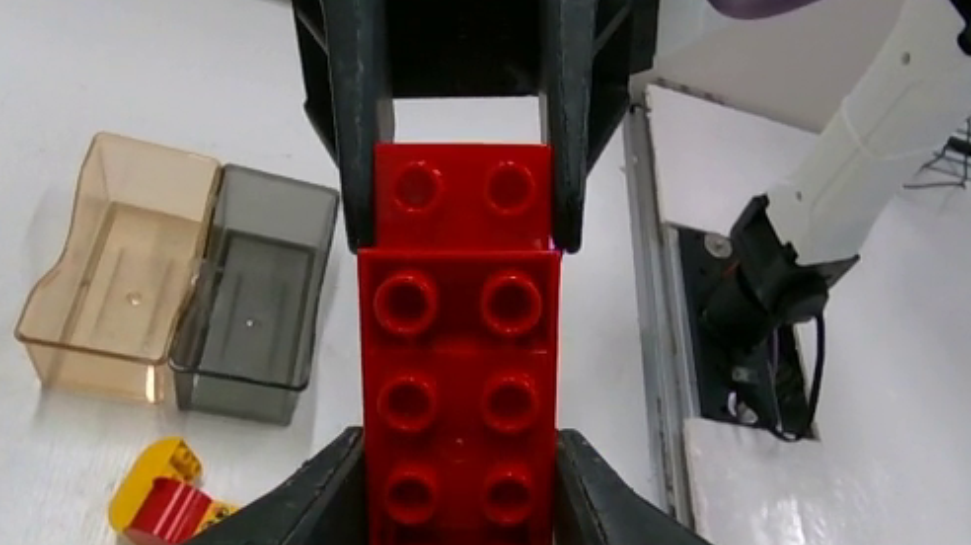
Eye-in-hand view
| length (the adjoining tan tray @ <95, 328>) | 168 mm |
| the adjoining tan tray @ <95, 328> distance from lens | 499 mm |
